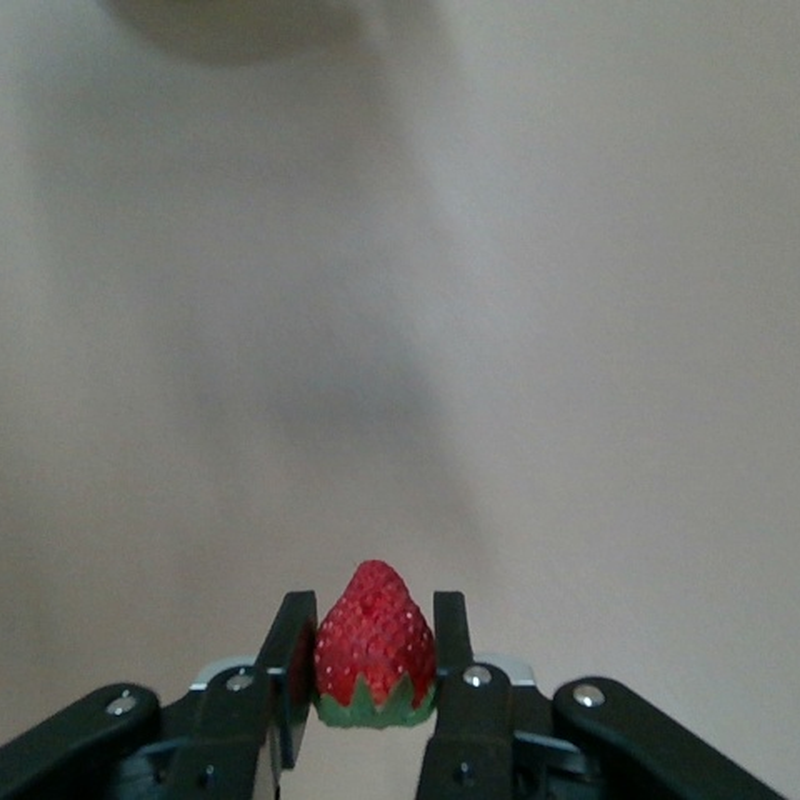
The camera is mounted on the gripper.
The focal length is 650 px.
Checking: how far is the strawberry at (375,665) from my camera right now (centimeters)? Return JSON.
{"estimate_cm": 13.2}
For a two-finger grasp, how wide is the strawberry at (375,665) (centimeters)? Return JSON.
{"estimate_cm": 2.6}
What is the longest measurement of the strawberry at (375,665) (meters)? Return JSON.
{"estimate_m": 0.038}
